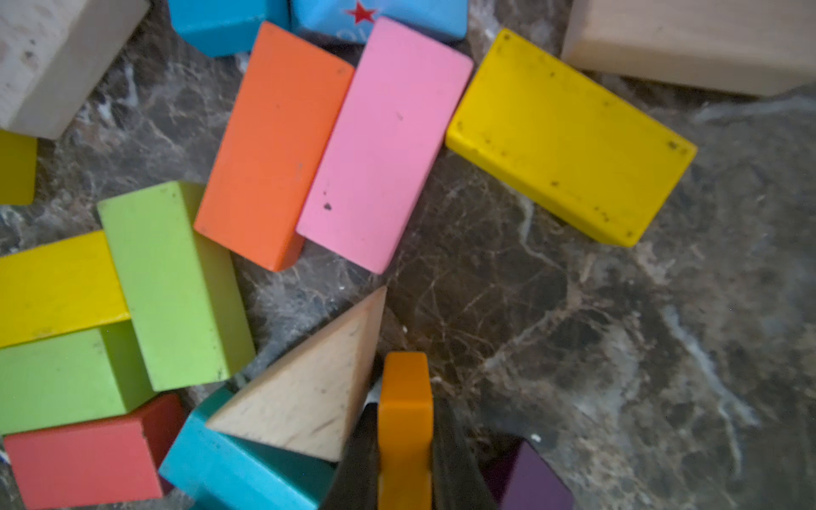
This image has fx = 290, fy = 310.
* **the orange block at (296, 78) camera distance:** 8.0cm
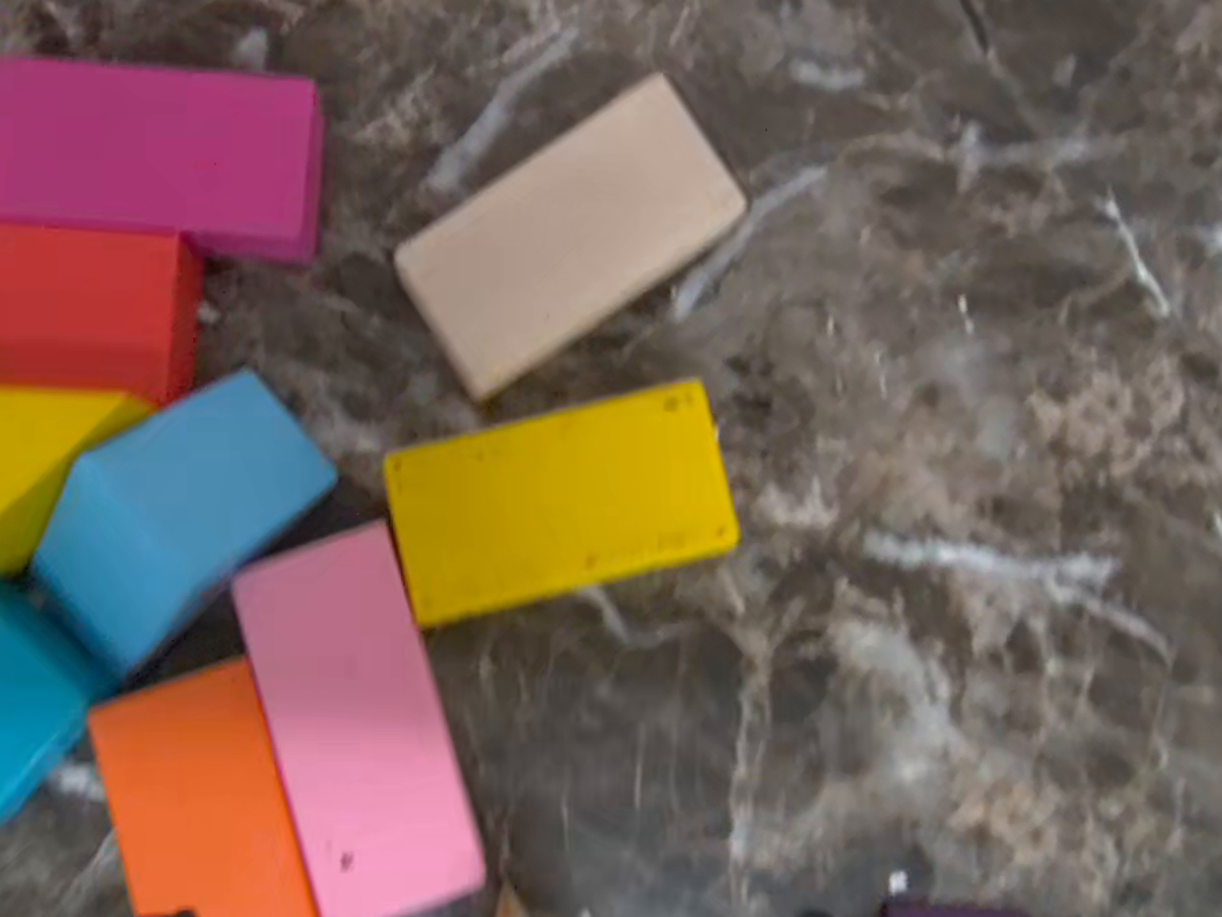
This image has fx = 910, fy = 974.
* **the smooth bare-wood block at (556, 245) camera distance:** 16.4cm
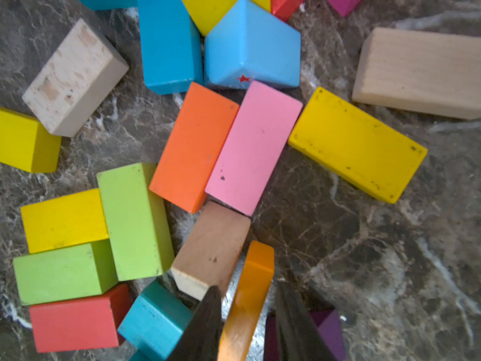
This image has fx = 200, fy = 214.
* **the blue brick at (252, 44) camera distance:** 9.3cm
